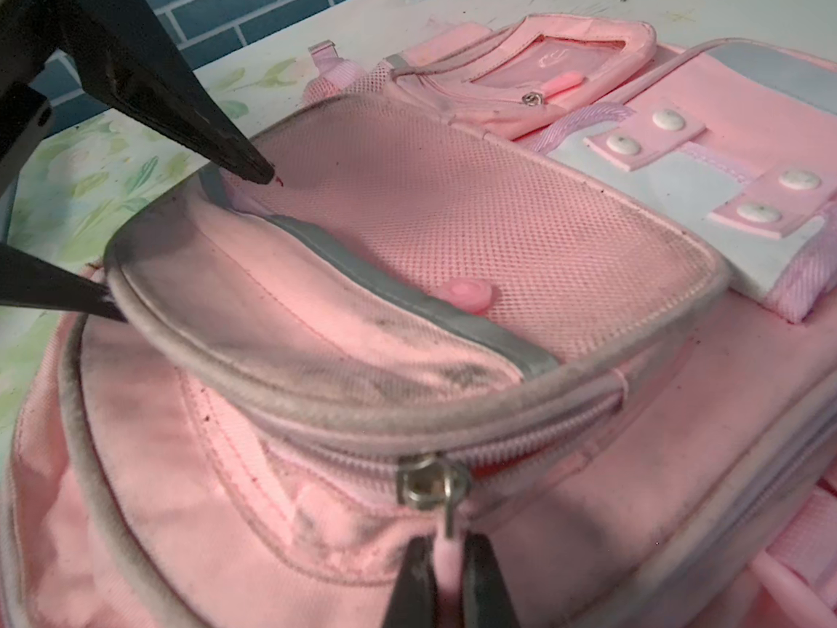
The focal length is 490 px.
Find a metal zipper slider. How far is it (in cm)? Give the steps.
Location: (433, 481)
Opposite edges: (396, 479), (460, 502)
Size in the image = √((460 − 396)² + (502 − 479)²) = 68 px
Physical size ≈ 1.2 cm
Depth = focal length × physical size / size in the image = 490 × 1.2 / 68 = 8.6 cm
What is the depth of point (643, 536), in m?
0.105
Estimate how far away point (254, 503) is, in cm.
11.4
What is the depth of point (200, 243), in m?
0.158
